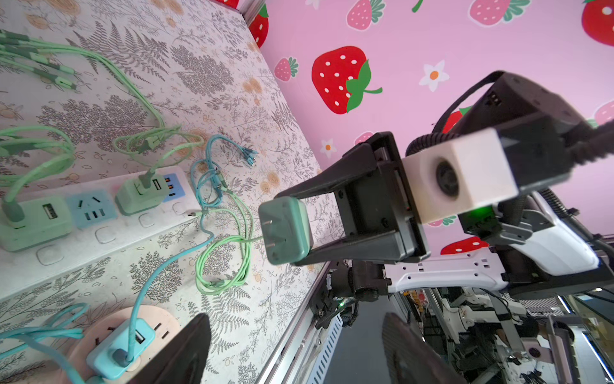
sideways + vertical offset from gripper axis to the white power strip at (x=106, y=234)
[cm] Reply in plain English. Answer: To center the white power strip at (x=106, y=234) on the tool axis, the gripper moves 20.6 centimeters left and 4.7 centimeters down.
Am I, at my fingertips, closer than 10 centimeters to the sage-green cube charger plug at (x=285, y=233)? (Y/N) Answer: Y
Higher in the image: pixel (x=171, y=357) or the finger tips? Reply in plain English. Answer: In the image, the finger tips appear higher than pixel (x=171, y=357).
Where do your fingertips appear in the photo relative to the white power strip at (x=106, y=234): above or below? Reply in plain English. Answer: In the photo, the fingertips are below the white power strip at (x=106, y=234).
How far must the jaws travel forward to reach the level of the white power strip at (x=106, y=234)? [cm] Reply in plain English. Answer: Projected onto the approach axis, the distance from the fingertips to the white power strip at (x=106, y=234) comes to 13.5 centimeters.
